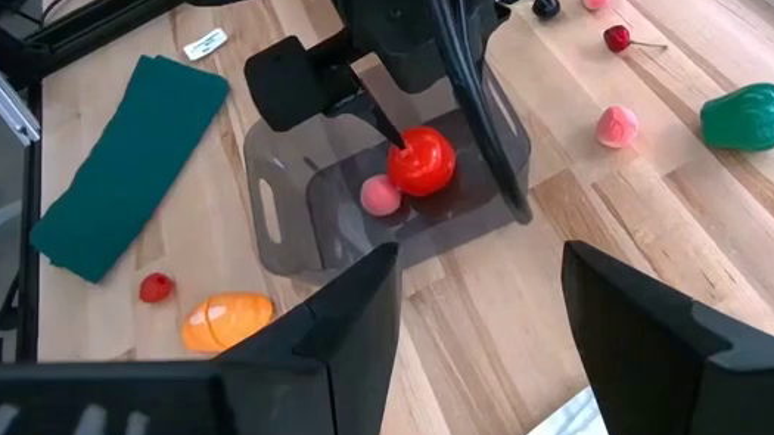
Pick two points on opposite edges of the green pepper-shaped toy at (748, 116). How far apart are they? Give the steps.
Real size ≈ 4.7 cm
Opposite edges: (748, 84), (748, 151)
Size in pixels = 151 - 84 = 67 px
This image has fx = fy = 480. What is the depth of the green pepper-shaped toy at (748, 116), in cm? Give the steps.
Depth = focal length * real size / size in pixels = 480 * 4.7 / 67 = 33.7 cm
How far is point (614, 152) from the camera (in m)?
0.384
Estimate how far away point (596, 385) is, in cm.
8.8
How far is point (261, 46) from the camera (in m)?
0.547
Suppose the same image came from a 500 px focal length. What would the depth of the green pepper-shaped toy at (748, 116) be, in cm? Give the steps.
Depth = focal length * real size / size in pixels = 500 * 4.7 / 67 = 35.1 cm
